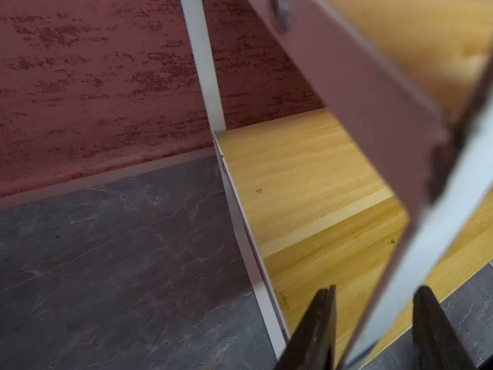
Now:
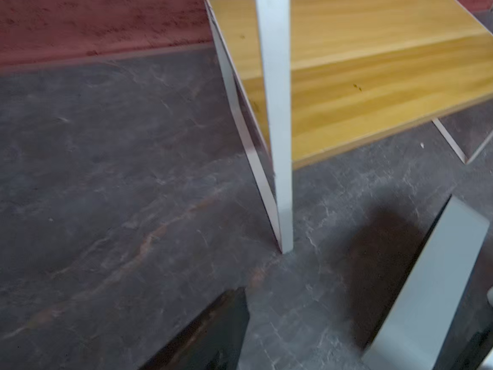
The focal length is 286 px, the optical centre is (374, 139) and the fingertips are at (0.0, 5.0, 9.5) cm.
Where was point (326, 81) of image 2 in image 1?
[360, 242]
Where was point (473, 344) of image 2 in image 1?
out of view
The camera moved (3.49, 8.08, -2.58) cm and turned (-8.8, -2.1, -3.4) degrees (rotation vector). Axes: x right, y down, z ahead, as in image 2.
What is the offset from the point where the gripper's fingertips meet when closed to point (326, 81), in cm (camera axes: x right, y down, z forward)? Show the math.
In image 1: (360, 242)
Lens distortion: small, but non-square pixels can throw off triangulation
Depth ≈ 23.8 cm
Right of the camera ≈ -3.9 cm
Down from the camera ≈ -4.5 cm
Offset = (right, down, depth) - fingertips = (-3.9, -4.5, 23.8) - (0.0, 5.0, 9.5) = (-3.9, -9.5, 14.3) cm
Between the fingers? no
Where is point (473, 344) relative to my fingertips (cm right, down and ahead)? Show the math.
In image 1: out of view, so can't triangulate
Depth ≈ 27.0 cm
Right of the camera ≈ 9.4 cm
Down from the camera ≈ 18.1 cm
Offset = (right, down, depth) - fingertips = (9.4, 18.1, 27.0) - (0.0, 5.0, 9.5) = (9.4, 13.1, 17.5) cm
Between the fingers? no
